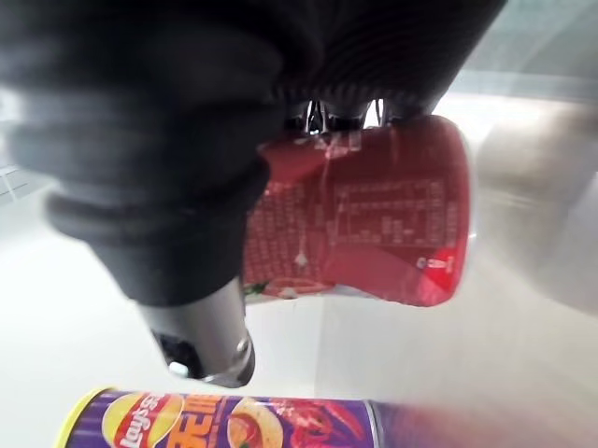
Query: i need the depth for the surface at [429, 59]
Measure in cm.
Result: 6.4
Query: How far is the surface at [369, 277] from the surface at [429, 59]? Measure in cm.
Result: 6.0
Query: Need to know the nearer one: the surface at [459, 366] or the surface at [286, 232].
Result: surface at [286, 232]
